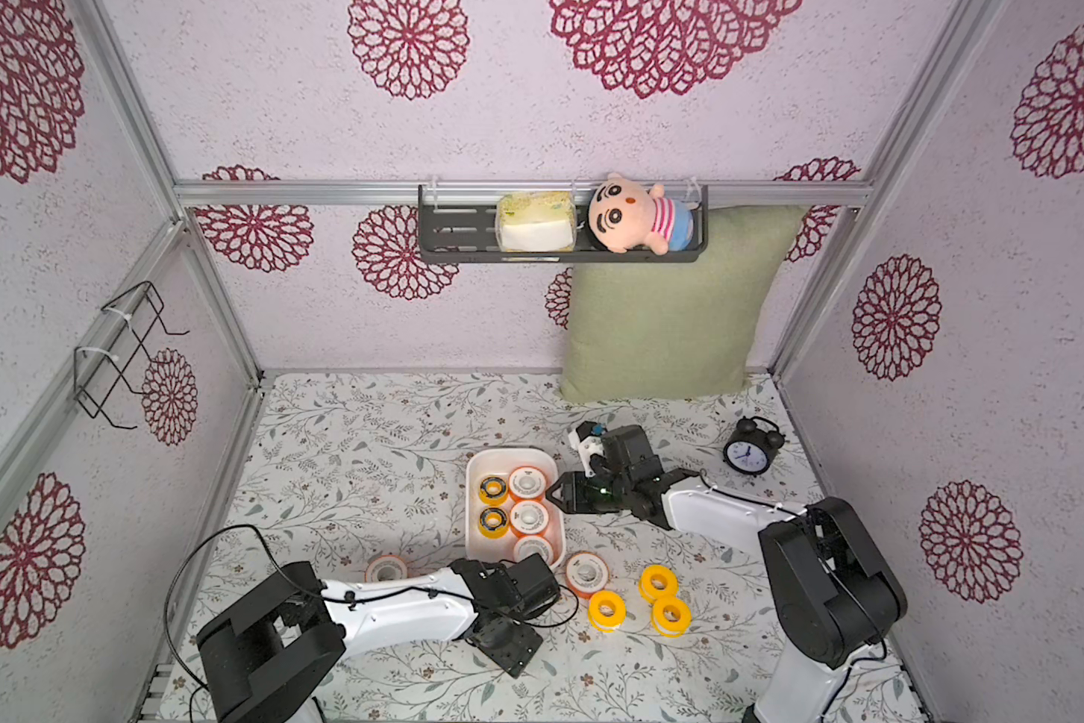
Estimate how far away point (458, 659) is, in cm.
84.8
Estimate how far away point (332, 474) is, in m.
1.07
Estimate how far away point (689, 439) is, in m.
1.13
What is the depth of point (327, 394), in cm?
121.0
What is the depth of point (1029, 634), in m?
0.70
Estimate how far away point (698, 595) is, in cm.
91.6
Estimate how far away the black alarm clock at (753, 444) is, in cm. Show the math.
Physical size ≈ 11.0 cm
Edge pixels: (737, 469), (769, 420)
Size in the image = √((769 − 737)² + (469 − 420)²) = 59 px
Focal length ≈ 560 px
Distance from the camera = focal length × physical size / size in the image = 560 × 11.0 / 59 = 104.4 cm
